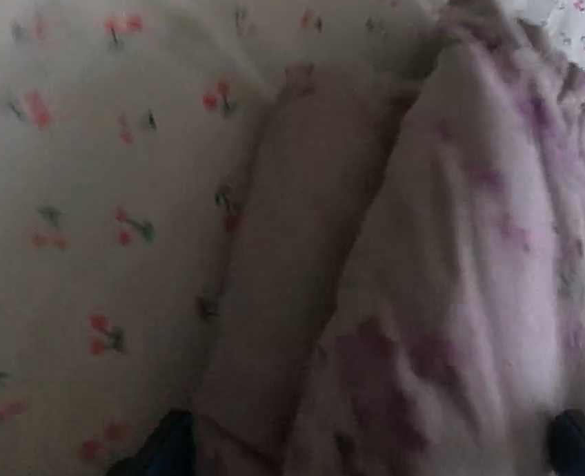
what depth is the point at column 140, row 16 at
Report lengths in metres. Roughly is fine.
approx. 0.12 m
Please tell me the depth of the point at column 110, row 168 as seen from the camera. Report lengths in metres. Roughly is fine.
approx. 0.11 m
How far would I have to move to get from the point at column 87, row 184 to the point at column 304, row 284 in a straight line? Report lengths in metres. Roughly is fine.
approx. 0.07 m
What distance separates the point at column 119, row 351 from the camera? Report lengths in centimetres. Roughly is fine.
approx. 10 cm
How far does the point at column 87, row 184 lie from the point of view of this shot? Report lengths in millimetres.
approx. 106 mm
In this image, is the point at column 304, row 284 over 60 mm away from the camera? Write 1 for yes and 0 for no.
1
